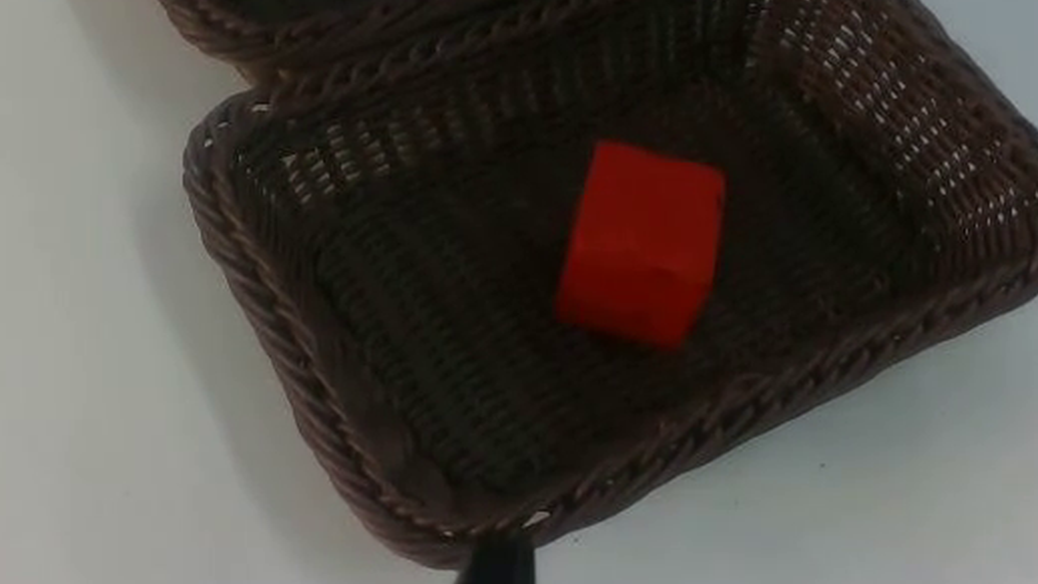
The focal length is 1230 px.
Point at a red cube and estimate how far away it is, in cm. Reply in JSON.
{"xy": [637, 279], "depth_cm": 42.8}
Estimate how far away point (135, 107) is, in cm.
51.3
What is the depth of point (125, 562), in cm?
41.2
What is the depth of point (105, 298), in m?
0.47
